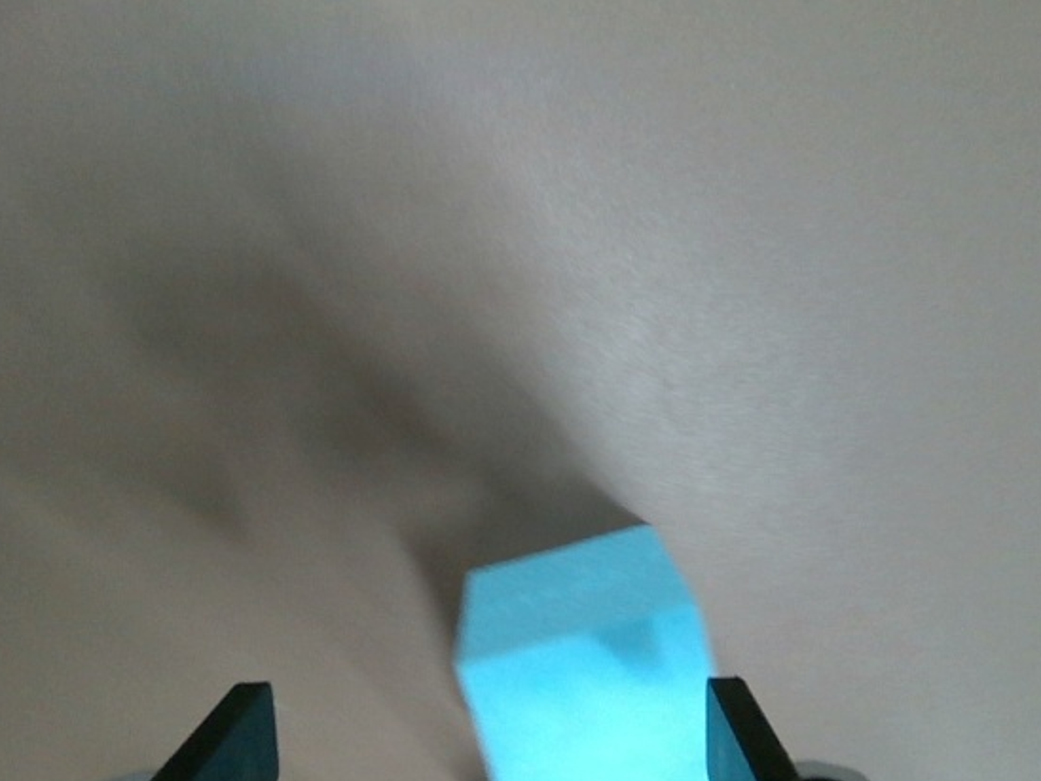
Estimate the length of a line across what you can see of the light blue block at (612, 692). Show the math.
True span ≈ 5.8 cm
Opposite edges: (478, 731), (711, 665)
Apparent span = √((711 - 478)² + (731 - 665)²) = 242 px
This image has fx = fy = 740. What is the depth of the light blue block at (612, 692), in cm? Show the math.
Depth = focal length × true span / apparent span = 740 × 5.8 / 242 = 17.7 cm
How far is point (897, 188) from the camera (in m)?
0.210
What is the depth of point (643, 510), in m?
0.225
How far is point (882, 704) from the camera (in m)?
0.240
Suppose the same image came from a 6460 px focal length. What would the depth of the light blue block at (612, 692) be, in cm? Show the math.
Depth = focal length × true span / apparent span = 6460 × 5.8 / 242 = 154.8 cm
